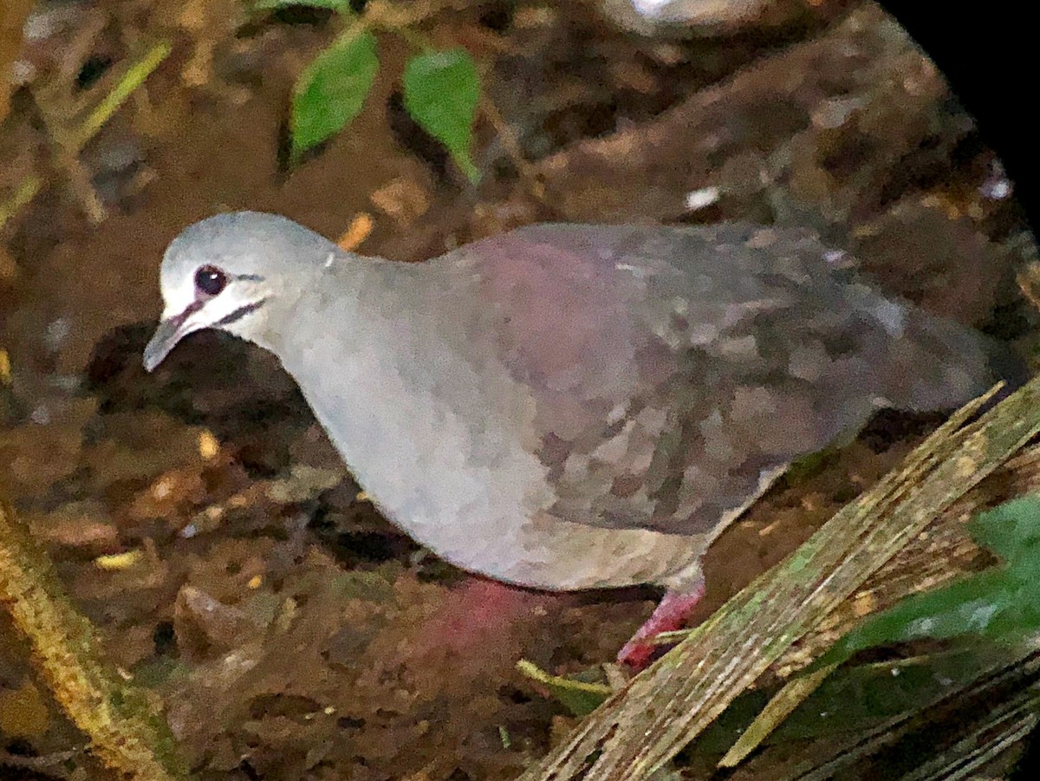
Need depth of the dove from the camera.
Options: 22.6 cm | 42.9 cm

42.9 cm

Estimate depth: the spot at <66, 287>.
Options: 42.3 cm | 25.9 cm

42.3 cm

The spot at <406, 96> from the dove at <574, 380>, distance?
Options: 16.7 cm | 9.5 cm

9.5 cm

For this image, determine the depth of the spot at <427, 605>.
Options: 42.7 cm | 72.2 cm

42.7 cm

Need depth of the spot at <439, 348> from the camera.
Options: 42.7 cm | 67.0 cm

42.7 cm

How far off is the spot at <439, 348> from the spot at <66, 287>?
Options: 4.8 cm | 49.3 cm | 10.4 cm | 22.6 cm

10.4 cm

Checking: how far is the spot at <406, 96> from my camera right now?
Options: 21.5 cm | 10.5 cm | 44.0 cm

44.0 cm

